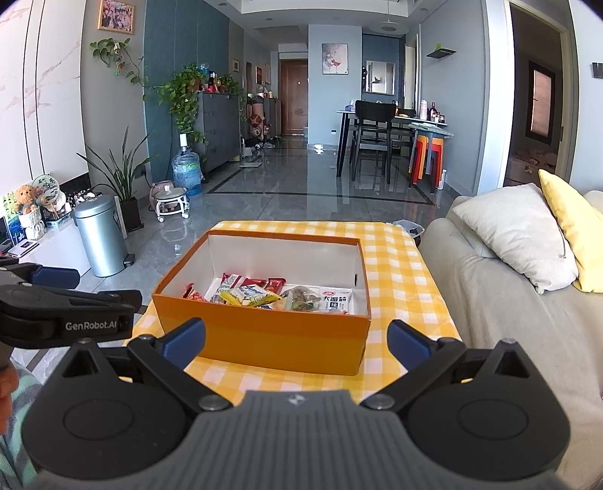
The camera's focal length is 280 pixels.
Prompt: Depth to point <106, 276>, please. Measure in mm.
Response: 1233 mm

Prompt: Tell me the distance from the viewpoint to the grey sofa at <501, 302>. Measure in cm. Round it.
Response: 51 cm

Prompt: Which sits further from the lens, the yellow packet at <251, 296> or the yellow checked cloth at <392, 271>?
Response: The yellow checked cloth

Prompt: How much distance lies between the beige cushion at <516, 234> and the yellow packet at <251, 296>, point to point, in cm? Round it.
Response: 66 cm

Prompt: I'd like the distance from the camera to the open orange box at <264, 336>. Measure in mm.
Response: 340 mm

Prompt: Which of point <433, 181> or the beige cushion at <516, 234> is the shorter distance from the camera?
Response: The beige cushion at <516, 234>

